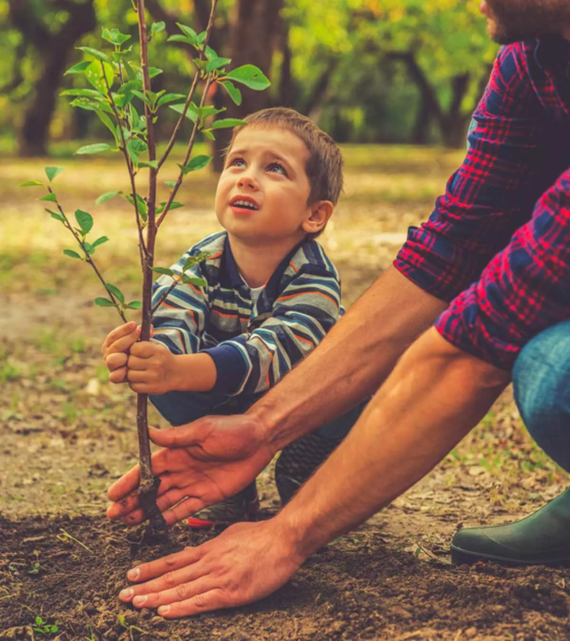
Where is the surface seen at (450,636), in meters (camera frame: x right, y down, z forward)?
(0.35, 0.66, 1.91)

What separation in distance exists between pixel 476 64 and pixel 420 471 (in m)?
29.6

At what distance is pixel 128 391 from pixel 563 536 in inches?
102

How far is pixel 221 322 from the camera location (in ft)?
9.04

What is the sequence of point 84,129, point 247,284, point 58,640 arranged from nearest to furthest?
point 58,640
point 247,284
point 84,129

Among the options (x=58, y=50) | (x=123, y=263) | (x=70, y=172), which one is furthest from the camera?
(x=58, y=50)

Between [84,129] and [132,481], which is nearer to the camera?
[132,481]

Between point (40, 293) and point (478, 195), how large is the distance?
4.87 meters

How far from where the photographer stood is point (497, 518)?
9.39 ft

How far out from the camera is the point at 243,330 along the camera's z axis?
2.76 metres

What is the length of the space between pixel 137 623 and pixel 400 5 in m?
24.3

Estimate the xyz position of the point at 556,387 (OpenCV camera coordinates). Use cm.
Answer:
(54, 13, 183)

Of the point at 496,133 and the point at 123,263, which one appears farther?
the point at 123,263

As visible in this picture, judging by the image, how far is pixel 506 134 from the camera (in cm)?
238

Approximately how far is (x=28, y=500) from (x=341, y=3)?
23.0 m

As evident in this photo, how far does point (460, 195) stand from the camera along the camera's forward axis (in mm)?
2439

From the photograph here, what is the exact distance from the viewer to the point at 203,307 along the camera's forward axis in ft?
8.86

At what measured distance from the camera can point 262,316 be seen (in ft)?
8.87

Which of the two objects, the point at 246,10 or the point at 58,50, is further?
the point at 58,50

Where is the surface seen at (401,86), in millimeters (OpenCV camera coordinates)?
(5319, -10670, 41625)

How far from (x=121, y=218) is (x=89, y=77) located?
912cm

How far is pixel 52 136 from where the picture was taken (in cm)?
3881

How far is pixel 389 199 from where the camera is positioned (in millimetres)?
12859
